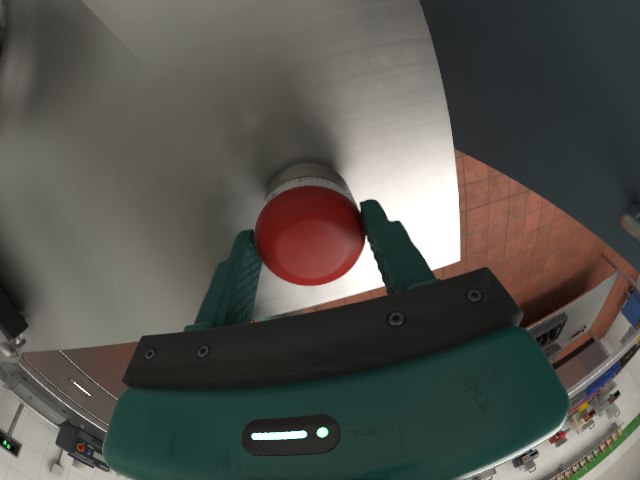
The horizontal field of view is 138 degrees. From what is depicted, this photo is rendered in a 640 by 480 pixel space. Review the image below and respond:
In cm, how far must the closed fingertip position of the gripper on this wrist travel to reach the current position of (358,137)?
7.2

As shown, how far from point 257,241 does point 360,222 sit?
0.181 feet

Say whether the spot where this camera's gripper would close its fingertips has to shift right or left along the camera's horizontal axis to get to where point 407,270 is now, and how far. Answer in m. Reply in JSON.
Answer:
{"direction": "right", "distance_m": 0.037}

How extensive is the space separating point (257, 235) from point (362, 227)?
55 millimetres

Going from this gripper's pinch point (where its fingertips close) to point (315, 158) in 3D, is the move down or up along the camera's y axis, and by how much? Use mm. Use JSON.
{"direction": "up", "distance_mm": 49}

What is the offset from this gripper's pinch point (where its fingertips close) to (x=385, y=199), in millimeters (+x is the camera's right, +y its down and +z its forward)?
(55, -24, 39)

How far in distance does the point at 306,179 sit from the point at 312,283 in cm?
5.9

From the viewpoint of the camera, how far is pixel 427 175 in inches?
7.18

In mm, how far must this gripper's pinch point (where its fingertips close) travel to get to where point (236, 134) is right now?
81

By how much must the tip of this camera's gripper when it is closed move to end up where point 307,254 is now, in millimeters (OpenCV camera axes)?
(0, 14, -14)

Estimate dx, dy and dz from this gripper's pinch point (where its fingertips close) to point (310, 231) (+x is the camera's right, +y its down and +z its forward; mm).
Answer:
(2, 2, -21)

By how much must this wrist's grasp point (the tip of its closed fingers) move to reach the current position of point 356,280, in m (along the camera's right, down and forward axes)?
(0.038, 0.042, 0.077)

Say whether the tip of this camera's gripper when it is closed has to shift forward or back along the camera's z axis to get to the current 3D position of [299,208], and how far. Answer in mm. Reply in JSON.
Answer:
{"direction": "back", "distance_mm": 26}

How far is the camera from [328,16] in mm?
123

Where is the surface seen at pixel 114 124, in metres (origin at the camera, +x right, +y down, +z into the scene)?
(-0.155, -0.087, 0.144)

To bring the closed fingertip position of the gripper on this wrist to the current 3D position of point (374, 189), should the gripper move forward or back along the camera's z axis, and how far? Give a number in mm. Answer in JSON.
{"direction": "forward", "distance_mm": 34}

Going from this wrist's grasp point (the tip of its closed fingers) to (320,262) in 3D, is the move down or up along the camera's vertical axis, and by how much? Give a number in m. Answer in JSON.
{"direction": "down", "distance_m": 0.018}

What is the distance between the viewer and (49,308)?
0.800ft

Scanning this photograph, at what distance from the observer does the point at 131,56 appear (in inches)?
4.74

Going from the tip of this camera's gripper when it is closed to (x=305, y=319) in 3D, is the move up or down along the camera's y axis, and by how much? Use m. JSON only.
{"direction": "down", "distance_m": 0.026}
